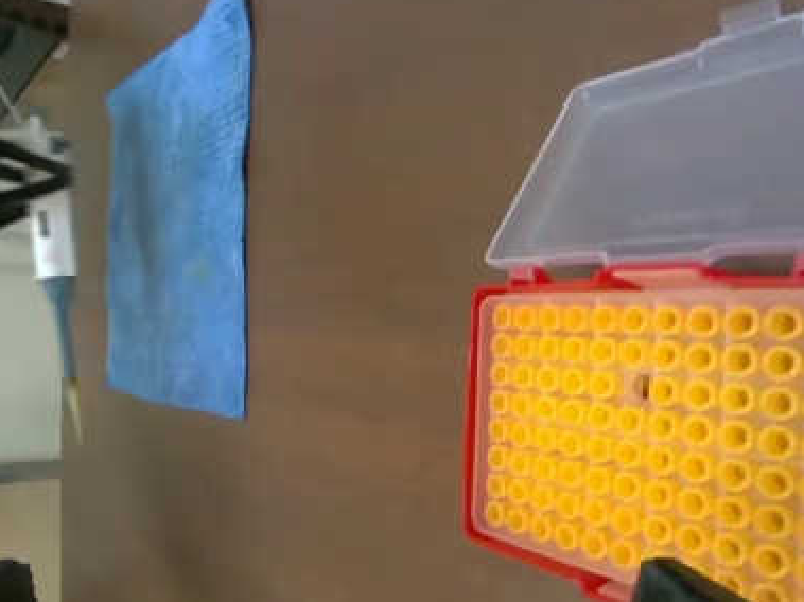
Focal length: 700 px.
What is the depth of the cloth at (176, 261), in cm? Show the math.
True size ≈ 30.6 cm
Opposite edges: (173, 406), (181, 36)
Size in pixels = sqrt((181 - 173)^2 + (406 - 36)^2) = 370 px
Depth = focal length * true size / size in pixels = 700 * 30.6 / 370 = 57.9 cm
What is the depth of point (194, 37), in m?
0.545
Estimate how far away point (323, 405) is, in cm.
40.5
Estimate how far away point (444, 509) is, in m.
0.324
